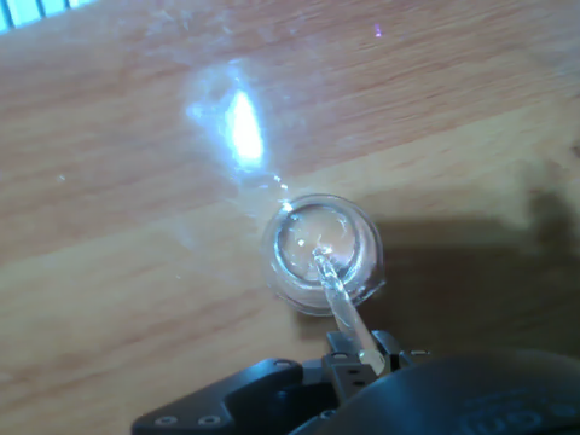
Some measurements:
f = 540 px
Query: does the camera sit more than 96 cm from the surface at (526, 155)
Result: no
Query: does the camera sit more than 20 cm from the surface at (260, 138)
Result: yes
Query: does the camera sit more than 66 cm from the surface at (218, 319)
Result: no
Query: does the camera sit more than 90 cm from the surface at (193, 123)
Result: no
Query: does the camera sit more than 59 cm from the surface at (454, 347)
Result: no
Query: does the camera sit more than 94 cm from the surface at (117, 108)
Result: no
